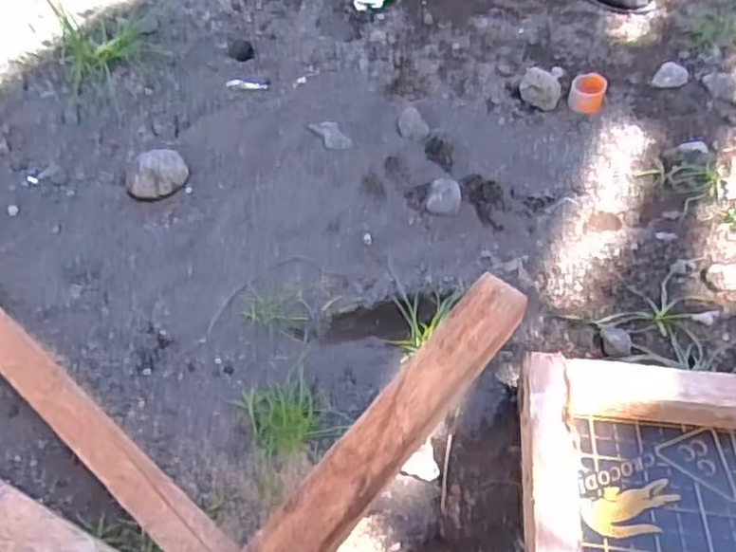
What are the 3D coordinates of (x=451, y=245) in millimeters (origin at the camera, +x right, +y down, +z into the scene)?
(126, -46, 1013)

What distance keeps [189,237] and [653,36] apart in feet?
3.469

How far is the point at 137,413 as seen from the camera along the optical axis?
808mm

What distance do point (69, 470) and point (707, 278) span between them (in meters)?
0.897

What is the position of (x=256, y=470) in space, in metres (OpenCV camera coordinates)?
(-0.127, 0.222, 0.769)

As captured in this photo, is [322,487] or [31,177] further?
[31,177]

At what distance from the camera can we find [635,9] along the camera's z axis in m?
1.452

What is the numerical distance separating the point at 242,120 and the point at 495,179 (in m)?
0.442

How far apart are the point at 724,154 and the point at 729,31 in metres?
0.400

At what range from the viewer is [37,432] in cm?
77.0

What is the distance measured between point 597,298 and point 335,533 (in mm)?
625

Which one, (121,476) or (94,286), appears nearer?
(121,476)

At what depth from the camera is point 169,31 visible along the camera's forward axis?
50.60 inches

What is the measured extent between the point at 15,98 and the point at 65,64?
104mm

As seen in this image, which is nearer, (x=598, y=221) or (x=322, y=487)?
(x=322, y=487)

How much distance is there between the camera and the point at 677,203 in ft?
3.649

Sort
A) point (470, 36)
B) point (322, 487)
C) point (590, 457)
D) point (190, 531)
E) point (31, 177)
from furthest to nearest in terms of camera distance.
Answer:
point (470, 36)
point (31, 177)
point (590, 457)
point (190, 531)
point (322, 487)

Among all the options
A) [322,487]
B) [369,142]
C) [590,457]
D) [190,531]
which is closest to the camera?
[322,487]

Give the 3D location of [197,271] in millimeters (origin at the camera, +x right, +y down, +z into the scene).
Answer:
(-238, -6, 942)

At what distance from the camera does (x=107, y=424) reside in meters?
0.731

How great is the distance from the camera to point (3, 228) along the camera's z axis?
97.2 centimetres

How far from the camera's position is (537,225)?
1084 mm

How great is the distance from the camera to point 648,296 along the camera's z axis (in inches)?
39.02
